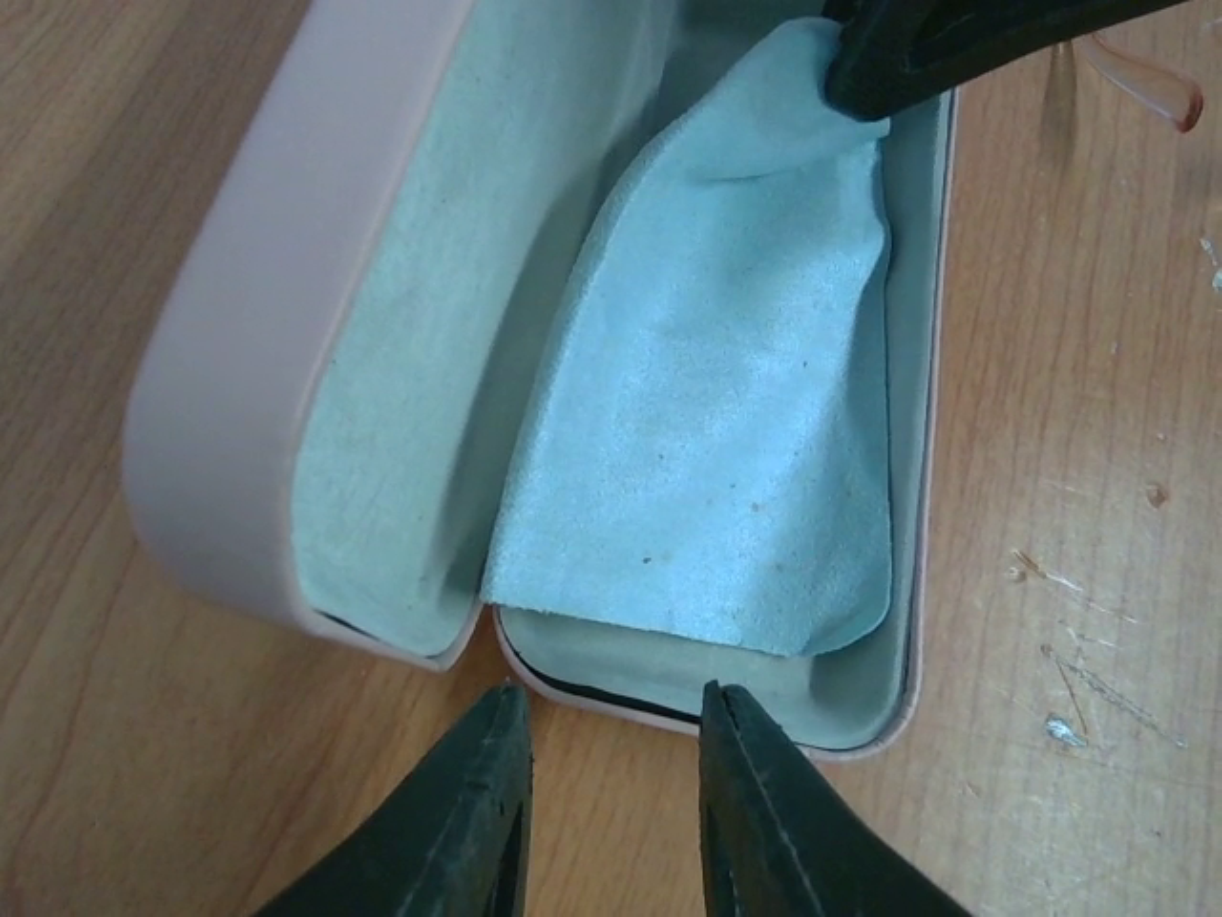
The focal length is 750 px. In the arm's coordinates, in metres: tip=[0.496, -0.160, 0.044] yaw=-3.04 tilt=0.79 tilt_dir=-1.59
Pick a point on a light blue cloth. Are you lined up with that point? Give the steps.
Light blue cloth: at (697, 486)
Going straight down, the gripper lands at: (594, 734)
Gap right in the picture ≈ 0.016 m
Gap up in the picture ≈ 0.041 m
Picture right, in the arm's axes = (cos(yaw), sin(yaw)) = (cos(-3.04), sin(-3.04)) = (-0.995, -0.101)
Picture up, in the arm's axes = (-sin(yaw), cos(yaw)) = (0.101, -0.995)
Move = gap right · picture right + gap up · picture up = 0.016 · (-0.995, -0.101) + 0.041 · (0.101, -0.995) = (-0.012, -0.042) m
Target = tip + move = (0.496, -0.160) + (-0.012, -0.042) = (0.484, -0.202) m
Distance to move = √((-0.012)² + (-0.042)²) = 0.044 m
Lined up (within 0.02 m)? 0.044 ≥ 0.02, so no
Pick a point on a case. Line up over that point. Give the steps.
Case: at (413, 128)
Going straight down, the gripper lands at: (594, 734)
Gap right in the picture ≈ -0.022 m
Gap up in the picture ≈ 0.044 m
Picture right, in the arm's axes = (cos(yaw), sin(yaw)) = (cos(-3.04), sin(-3.04)) = (-0.995, -0.101)
Picture up, in the arm's axes = (-sin(yaw), cos(yaw)) = (0.101, -0.995)
Move = gap right · picture right + gap up · picture up = -0.022 · (-0.995, -0.101) + 0.044 · (0.101, -0.995) = (0.026, -0.042) m
Target = tip + move = (0.496, -0.160) + (0.026, -0.042) = (0.522, -0.202) m
Distance to move = √(0.026² + (-0.042)²) = 0.049 m
Already lined up (within 0.02 m)? 0.049 ≥ 0.02, so no
